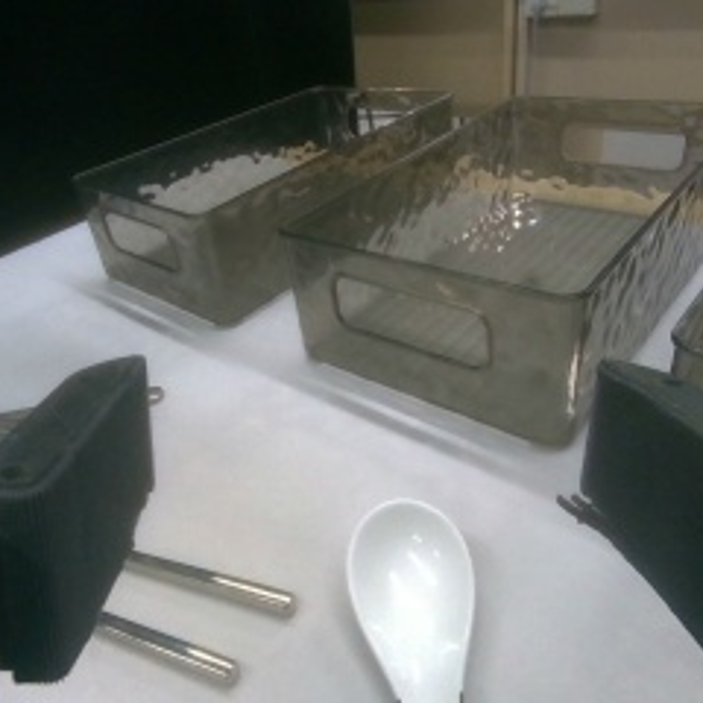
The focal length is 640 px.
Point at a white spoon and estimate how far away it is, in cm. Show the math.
Position in the image: (411, 569)
Edges: (352, 601), (473, 601)
Size in the image = 473 - 352 = 121 px
True size ~ 3.9 cm
Depth = focal length * true size / size in the image = 640 * 3.9 / 121 = 20.6 cm
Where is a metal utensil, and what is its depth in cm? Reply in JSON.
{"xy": [203, 663], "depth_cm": 21.4}
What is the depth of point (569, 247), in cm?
41.4
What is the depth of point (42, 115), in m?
0.968
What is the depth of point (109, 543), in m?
0.082
